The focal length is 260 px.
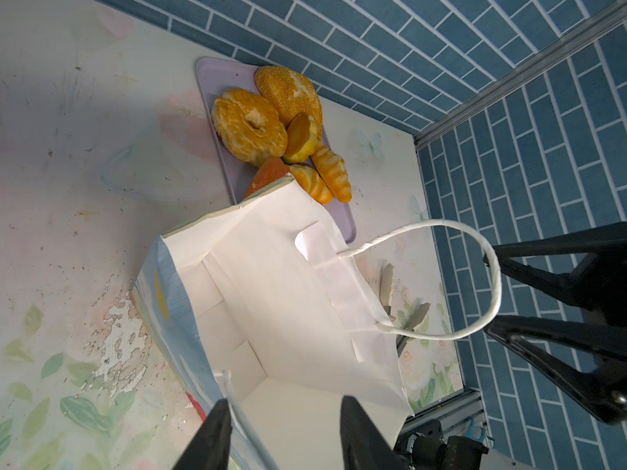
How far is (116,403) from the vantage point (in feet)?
0.958

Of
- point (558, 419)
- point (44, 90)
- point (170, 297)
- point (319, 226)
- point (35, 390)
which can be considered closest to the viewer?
point (170, 297)

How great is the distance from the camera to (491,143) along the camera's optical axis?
31.17 inches

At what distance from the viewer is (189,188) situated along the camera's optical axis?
0.421 metres

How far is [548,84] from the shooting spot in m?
0.714

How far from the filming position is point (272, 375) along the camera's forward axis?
0.330 metres

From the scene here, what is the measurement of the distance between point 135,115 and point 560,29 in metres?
0.855

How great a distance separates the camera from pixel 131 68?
0.417 m

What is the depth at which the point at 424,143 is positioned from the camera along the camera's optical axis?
0.922m

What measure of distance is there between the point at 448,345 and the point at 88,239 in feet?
2.778

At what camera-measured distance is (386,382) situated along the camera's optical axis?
20.8 cm

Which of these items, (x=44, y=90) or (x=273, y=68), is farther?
(x=273, y=68)

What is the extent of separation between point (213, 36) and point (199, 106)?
0.137 metres

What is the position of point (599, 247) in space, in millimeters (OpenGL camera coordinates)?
(183, -9, -193)

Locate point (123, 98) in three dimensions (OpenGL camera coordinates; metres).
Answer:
(-0.296, 0.196, -0.396)

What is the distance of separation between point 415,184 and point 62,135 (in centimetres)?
82.1

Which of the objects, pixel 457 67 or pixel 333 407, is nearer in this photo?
pixel 333 407
